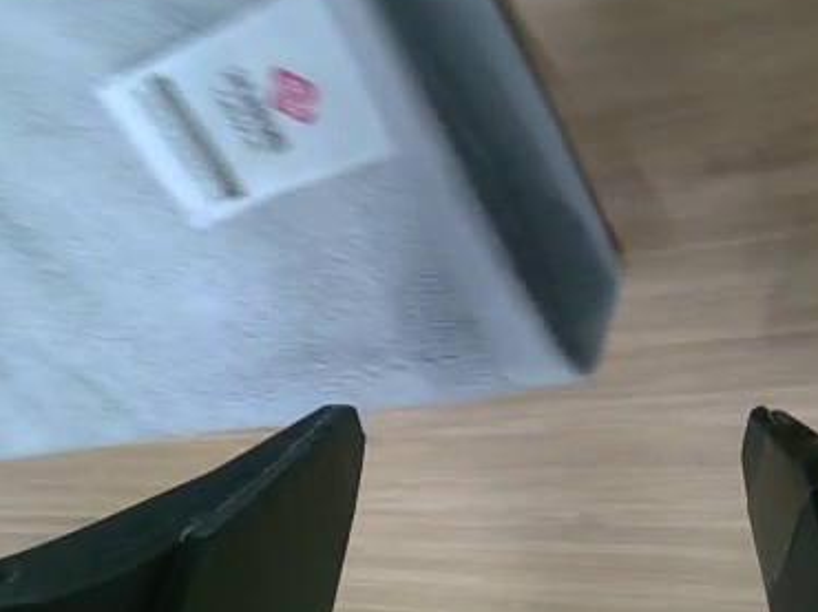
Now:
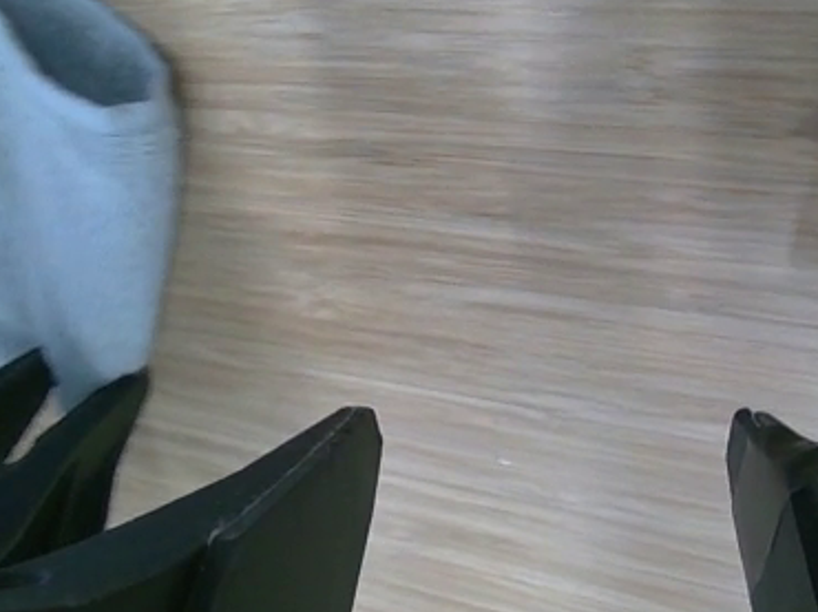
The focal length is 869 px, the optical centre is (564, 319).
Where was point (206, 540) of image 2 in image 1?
on the gripper
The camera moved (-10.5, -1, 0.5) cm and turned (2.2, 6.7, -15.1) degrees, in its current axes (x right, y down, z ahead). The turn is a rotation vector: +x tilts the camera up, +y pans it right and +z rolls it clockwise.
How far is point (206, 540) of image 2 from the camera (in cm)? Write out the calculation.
In image 1: it moves with the camera, so can't triangulate
Depth ≈ 8.6 cm
